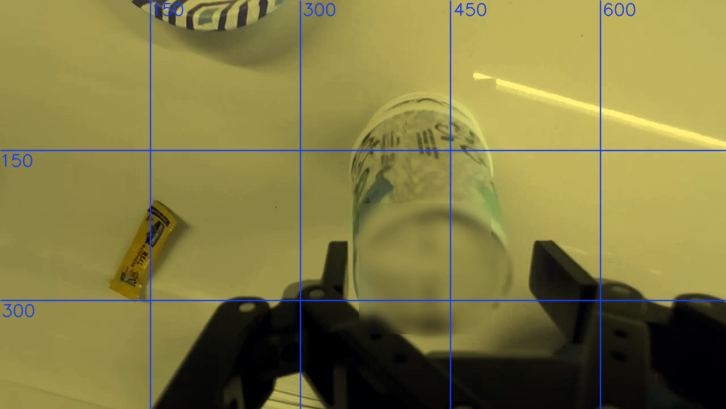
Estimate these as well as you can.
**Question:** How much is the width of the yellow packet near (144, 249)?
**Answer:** 2.7 cm

